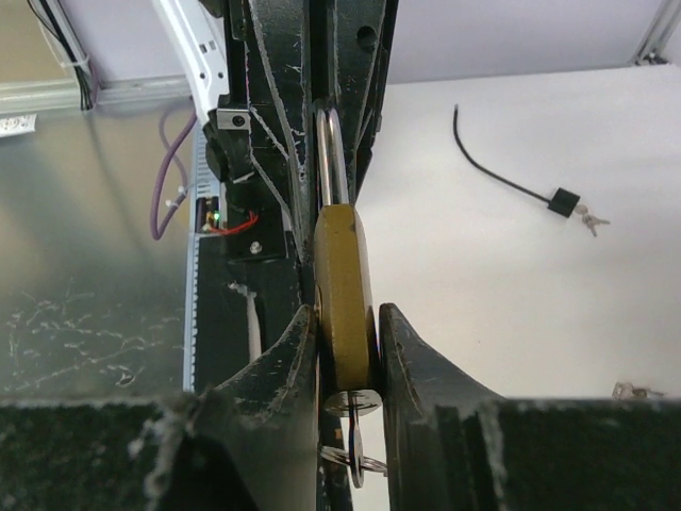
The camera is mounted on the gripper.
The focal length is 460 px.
<question>checking depth order, the spot at pixel (281,294) or the spot at pixel (662,402) nearer the camera?</question>
<answer>Should be the spot at pixel (662,402).</answer>
<question>Is the spot at pixel (54,63) at a shallower depth than the spot at pixel (140,286)?</question>
<answer>no</answer>
<question>What is the distance between the camera and the spot at pixel (260,408)?</question>
<answer>The camera is 0.069 m from the spot at pixel (260,408).</answer>
<question>What's the depth of the spot at pixel (347,138) in this frame?</question>
<answer>About 0.165 m from the camera.</answer>
